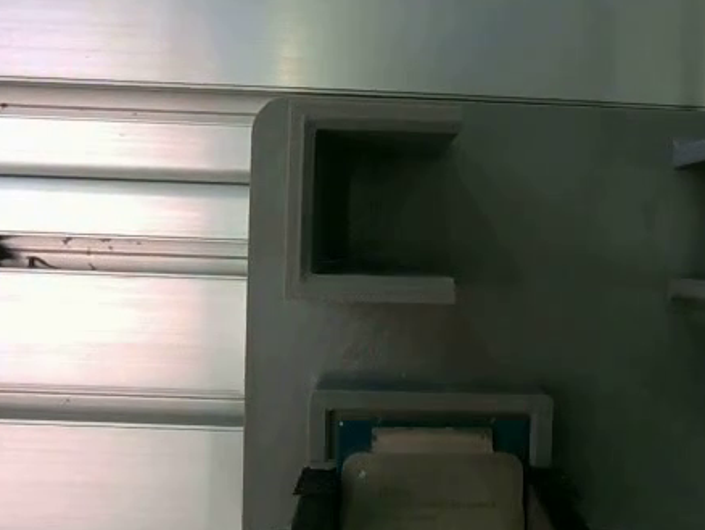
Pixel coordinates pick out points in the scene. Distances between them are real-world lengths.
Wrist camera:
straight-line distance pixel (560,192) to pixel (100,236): 4.7 in.
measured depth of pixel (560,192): 6.2 in.
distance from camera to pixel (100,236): 6.7 in.
